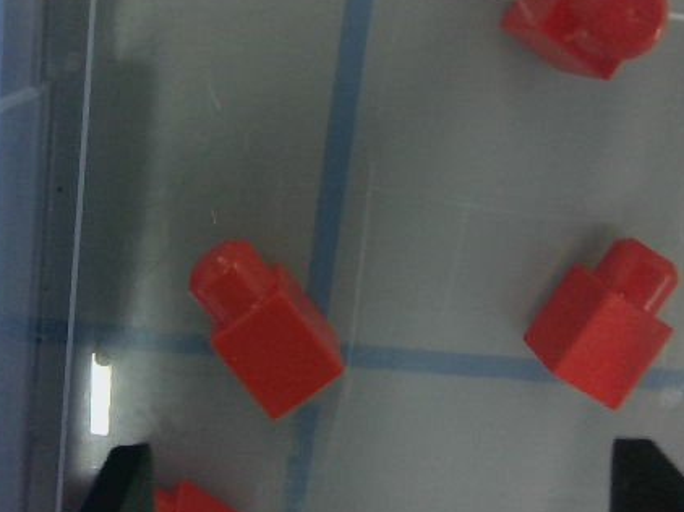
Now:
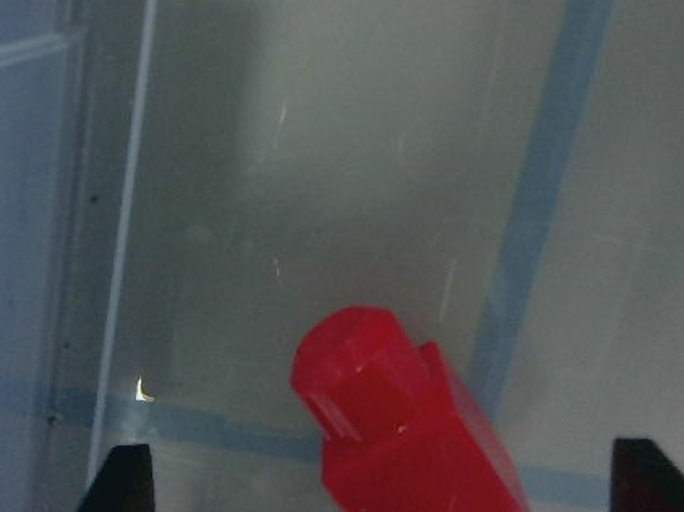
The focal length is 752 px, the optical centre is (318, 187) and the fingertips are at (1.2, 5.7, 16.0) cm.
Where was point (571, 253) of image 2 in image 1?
[363, 203]
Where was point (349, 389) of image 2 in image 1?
[219, 284]
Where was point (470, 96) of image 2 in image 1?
[287, 109]
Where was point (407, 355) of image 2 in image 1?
[257, 266]
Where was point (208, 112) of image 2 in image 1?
[127, 128]
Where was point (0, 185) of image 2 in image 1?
[0, 183]
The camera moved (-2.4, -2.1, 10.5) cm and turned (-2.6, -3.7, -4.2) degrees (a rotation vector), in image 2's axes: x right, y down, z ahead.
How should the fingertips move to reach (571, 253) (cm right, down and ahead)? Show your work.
In image 1: (363, 203)
Lens distortion: small
With the camera's turn undone = (363, 203) rotated by (2.6, 3.7, 4.2) degrees = (412, 174)
Parallax in x = 412 - 571 = -159 px
Pixels from centre = 412 - 318 = 94 px
Depth = (focal length * move right - pixels from centre * move ahead) / parallax = (752 * (-2.4) - 94 * 10.5) / (-159) = (-1804.8 - 987) / (-159) = -2791.8 / (-159) = 17.6 cm
Right of the camera = (x - centre x) * depth / focal length = (571 - 318) * 17.6 / 752 = 5.9 cm
Down from the camera = (y - centre y) * depth / focal length = (253 - 187) * 17.6 / 752 = 1.5 cm
Offset = (right, down, depth) - fingertips = (5.9, 1.5, 17.6) - (1.2, 5.7, 16.0) = (4.7, -4.2, 1.6) cm
Would the fingertips close on that exact spot? no
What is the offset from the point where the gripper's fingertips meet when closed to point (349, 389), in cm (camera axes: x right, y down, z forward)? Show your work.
In image 1: (219, 284)
Lens distortion: small
With the camera's turn undone = (219, 284) rotated by (2.6, 3.7, 4.2) degrees = (263, 243)
Parallax in y = 243 - 389 = -146 px
Pixels from centre = 243 - 187 = 56 px
Depth = (focal length * move down - pixels from centre * move ahead) / parallax = (752 * (-2.1) - 56 * 10.5) / (-146) = (-1579.2 - 588) / (-146) = -2167.2 / (-146) = 14.8 cm
Right of the camera = (x - centre x) * depth / focal length = (349 - 318) * 14.8 / 752 = 0.6 cm
Down from the camera = (y - centre y) * depth / focal length = (389 - 187) * 14.8 / 752 = 4.0 cm
Offset = (right, down, depth) - fingertips = (0.6, 4.0, 14.8) - (1.2, 5.7, 16.0) = (-0.6, -1.7, -1.2) cm
Would the fingertips close on that exact spot? no
